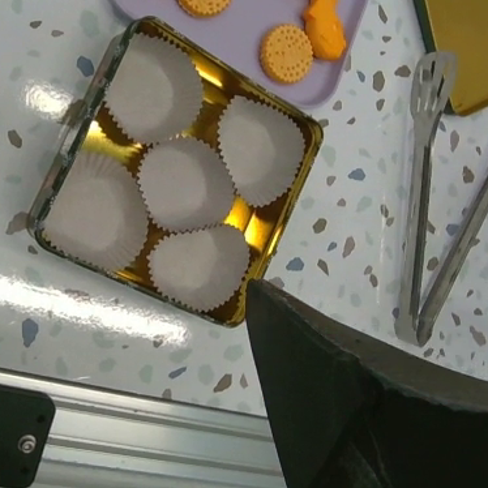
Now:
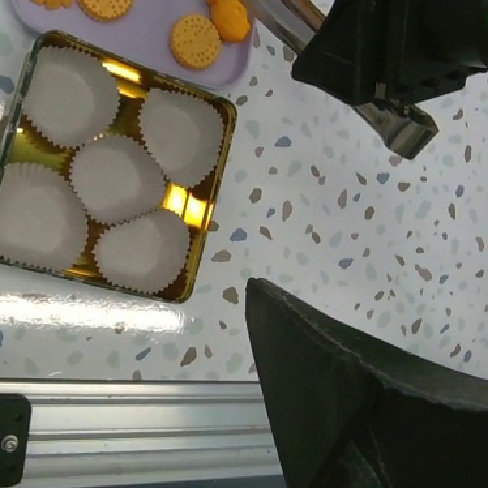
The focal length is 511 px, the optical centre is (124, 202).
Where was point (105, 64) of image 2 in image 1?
[194, 62]
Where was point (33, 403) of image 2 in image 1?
[57, 405]
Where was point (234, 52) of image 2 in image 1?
[325, 72]
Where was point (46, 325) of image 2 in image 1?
[84, 325]
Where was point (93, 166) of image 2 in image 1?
[162, 167]
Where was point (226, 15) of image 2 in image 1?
[324, 30]
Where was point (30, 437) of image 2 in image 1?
[49, 440]
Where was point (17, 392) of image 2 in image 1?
[42, 390]
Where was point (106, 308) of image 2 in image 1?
[148, 318]
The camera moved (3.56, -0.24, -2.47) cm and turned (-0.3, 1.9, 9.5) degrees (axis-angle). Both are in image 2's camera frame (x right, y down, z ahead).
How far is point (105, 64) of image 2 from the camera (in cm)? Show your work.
Same point in image 1: (194, 62)
Lens distortion: small
With the camera's turn undone = (194, 62) rotated by (0.3, -1.9, -9.5) degrees = (153, 51)
Shift in x = 153 - 105 = 48 px
Pixels from centre = 153 - 124 = 29 px
Depth = (focal length × move right - pixels from centre × move ahead) / shift = (511 × 3.56 - 29 × (-2.47)) / 48 = (1819.16 - (-71.63)) / 48 = 1890.79 / 48 = 39.4 cm
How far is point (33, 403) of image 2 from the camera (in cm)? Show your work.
Same point in image 1: (57, 405)
Lens distortion: small
With the camera's turn undone = (57, 405) rotated by (0.3, -1.9, -9.5) degrees = (74, 412)
Shift in x = 74 - 33 = 41 px
Pixels from centre = 74 - 124 = -50 px
Depth = (focal length × move right - pixels from centre × move ahead) / shift = (511 × 3.56 - (-50) × (-2.47)) / 41 = (1819.16 - 123.5) / 41 = 1695.66 / 41 = 41.4 cm
